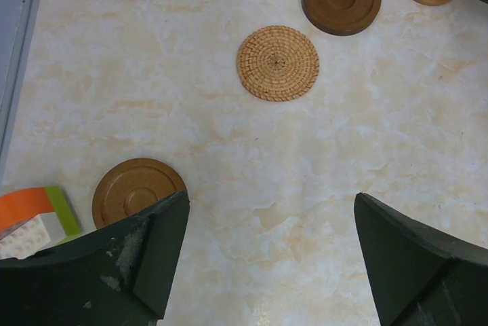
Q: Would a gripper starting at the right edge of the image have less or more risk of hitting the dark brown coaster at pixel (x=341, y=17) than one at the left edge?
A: More.
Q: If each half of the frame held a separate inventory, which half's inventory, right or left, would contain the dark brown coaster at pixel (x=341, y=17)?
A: Right.
